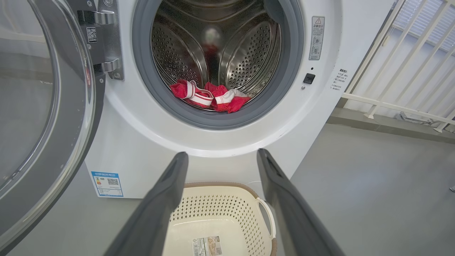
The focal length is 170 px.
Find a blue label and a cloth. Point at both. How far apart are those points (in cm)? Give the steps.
Blue label: pixel (106, 180), depth ≈ 45.2 cm
Cloth: pixel (196, 96), depth ≈ 43.8 cm
Gap in the image plane ≈ 32.2 cm
Depth gap = 45.2 − 43.8 = 1.4 cm
Straight-line distance = √(gap in the image plane² + depth gap²) = √(32.2² + 1.4²) = 32.2 cm
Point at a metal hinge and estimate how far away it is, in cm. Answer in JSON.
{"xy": [98, 17], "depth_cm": 23.9}
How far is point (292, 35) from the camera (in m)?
0.320
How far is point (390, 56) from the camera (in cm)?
110.6
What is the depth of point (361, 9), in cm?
29.3
